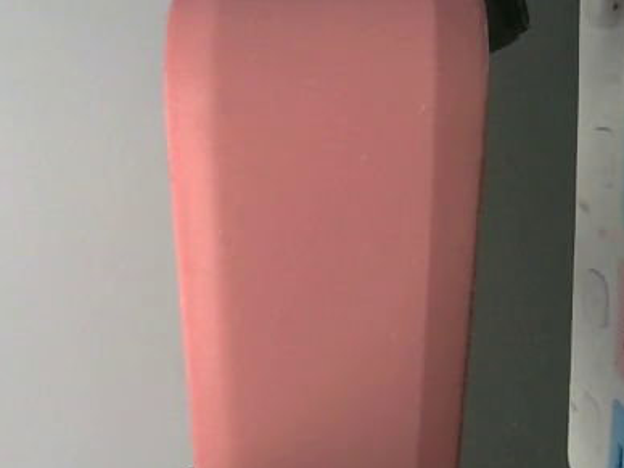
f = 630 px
Q1. Depth estimate for the pink plug seen at (x=322, y=299), please. (in centimetres) Tell me briefly.
A1. 6.9cm, roughly.

Q2. From this vantage point, how far off is pixel (x=116, y=406)? (in centimetres) Answer in a sentence.
A2. Its depth is about 63.1cm.

Q3. How far do you reckon the pink plug seen at (x=322, y=299) is from pixel (x=211, y=375)? (in centimetres) Tell me briefly.
A3. ~1.6cm

Q4. How far is pixel (x=116, y=406) located from pixel (x=253, y=377)? (in centimetres) Tell me briefly.
A4. Approximately 61.3cm.

Q5. Assess if pixel (x=211, y=375) is at a larger distance from the camera than pixel (x=619, y=129). (yes/no)
A5. no

Q6. Which is further into the scene, pixel (x=127, y=380) or pixel (x=253, y=377)? Answer in a sentence.
A6. Pixel (x=127, y=380) is the farther one.

Q7. Depth of pixel (x=344, y=119) from the viewer? (in centimetres) Answer in a sentence.
A7. I'd estimate 6.5cm.

Q8. Along the viewing direction, how far away is pixel (x=430, y=198)? (in centimetres) Tell me briefly.
A8. Depth: 6.6cm.

